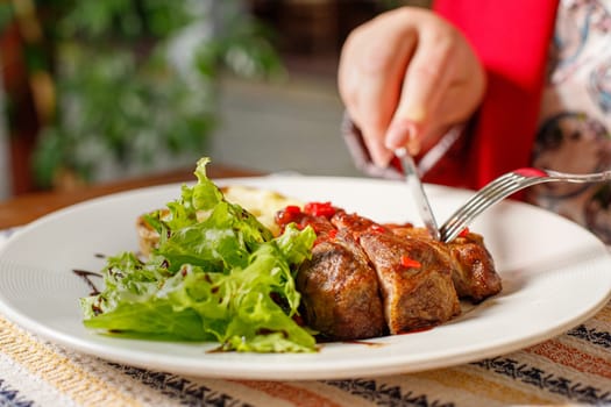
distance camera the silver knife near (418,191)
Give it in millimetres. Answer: 673 millimetres
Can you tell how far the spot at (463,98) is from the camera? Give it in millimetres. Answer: 833 millimetres
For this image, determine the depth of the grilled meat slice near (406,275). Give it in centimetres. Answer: 53 centimetres
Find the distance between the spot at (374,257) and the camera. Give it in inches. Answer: 21 inches
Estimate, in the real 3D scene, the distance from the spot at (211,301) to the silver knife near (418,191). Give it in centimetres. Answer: 19 centimetres
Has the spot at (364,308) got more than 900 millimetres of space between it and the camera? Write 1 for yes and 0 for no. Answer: 0
